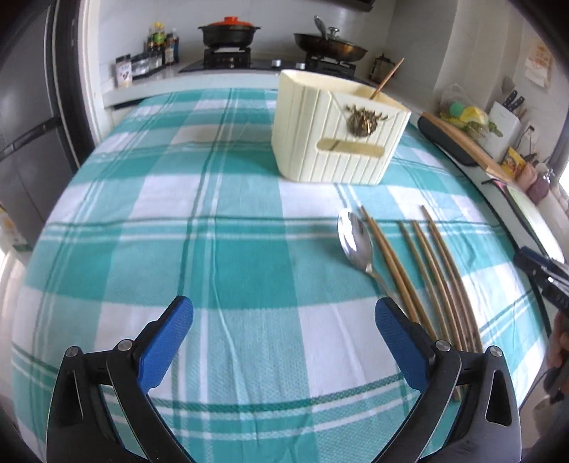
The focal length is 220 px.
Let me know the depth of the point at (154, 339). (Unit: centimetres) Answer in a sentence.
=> The point at (154, 339) sits 7.1 cm from the camera.
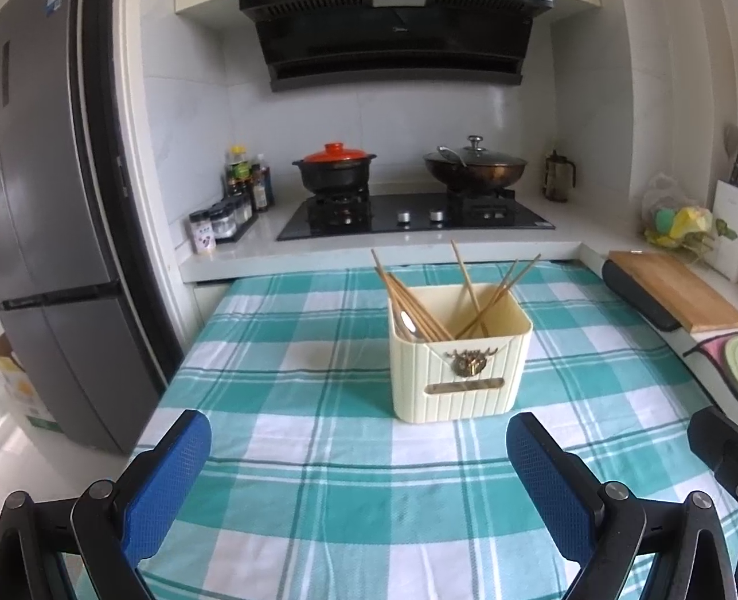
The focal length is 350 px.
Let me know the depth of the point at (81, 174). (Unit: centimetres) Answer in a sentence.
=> The point at (81, 174) sits 61.8 cm from the camera.
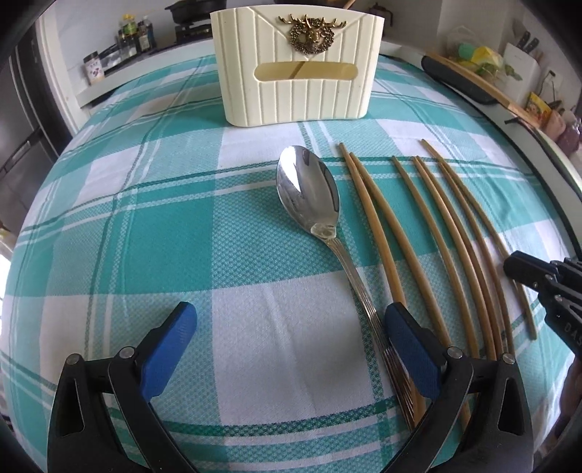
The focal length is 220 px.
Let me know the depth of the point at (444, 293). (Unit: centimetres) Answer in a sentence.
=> The point at (444, 293) sits 11.5 cm from the camera.
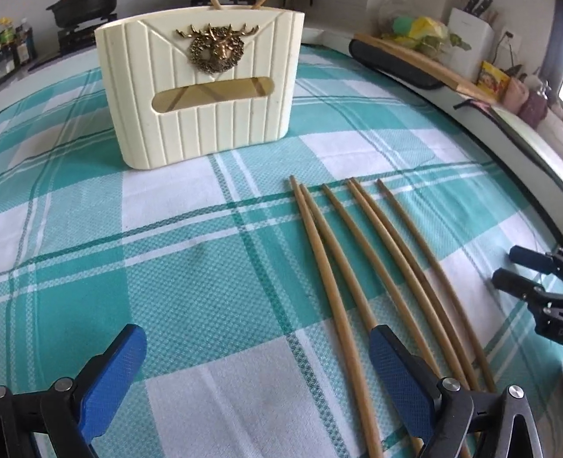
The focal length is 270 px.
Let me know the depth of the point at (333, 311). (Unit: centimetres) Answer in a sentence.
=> The point at (333, 311) sits 14.2 cm from the camera.
